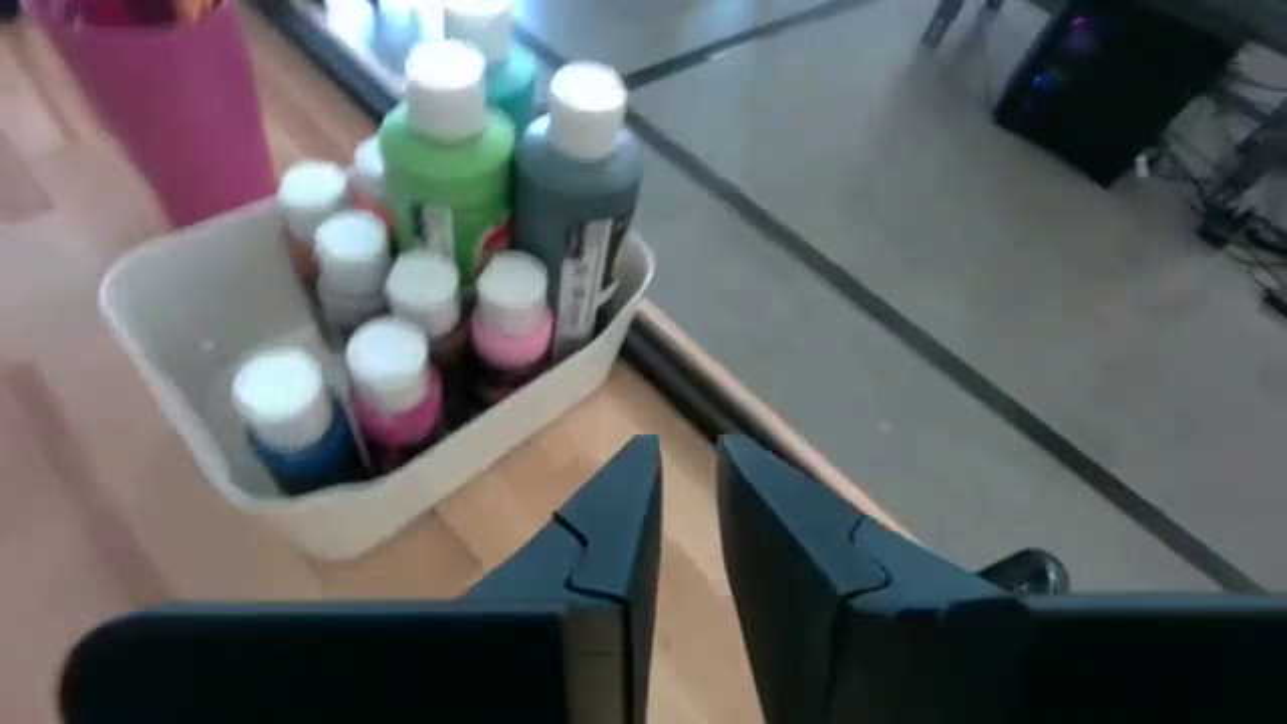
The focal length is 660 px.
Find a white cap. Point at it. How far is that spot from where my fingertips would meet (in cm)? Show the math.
Where the fingertips would meet: pixel (703, 468), depth ≈ 10.9 cm
White cap: pixel (588, 89), depth ≈ 22.9 cm
Ahead = object depth - fingertip depth = 22.9 - 10.9 = 12.0 cm
Right of the fingertips ≈ -2.8 cm
Down from the fingertips ≈ -11.2 cm
Total distance = sqrt(ahead^2 + right^2 + down^2) = sqrt(12.0^2 + (-2.8)^2 + (-11.2)^2) = 16.7 cm
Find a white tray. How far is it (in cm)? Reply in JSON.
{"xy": [204, 302], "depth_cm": 29.1}
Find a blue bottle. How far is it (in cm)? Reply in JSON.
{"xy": [511, 83], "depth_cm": 27.2}
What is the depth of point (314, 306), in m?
0.305
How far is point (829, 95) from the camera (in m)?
2.210
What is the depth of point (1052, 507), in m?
1.373
